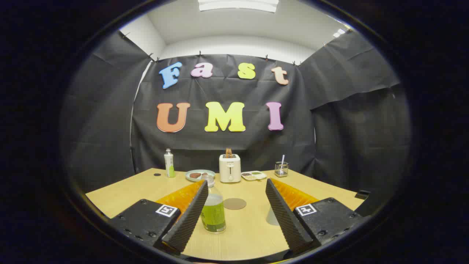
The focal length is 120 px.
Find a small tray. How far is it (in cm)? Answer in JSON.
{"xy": [253, 175], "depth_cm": 69.5}
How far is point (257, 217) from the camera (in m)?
0.274
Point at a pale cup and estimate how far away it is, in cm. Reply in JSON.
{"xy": [272, 217], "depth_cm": 23.4}
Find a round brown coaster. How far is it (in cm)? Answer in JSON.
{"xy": [235, 203], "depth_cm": 37.2}
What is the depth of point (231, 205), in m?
0.359
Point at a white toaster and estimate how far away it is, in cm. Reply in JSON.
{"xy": [229, 168], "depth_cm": 62.4}
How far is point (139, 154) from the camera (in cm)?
72.5
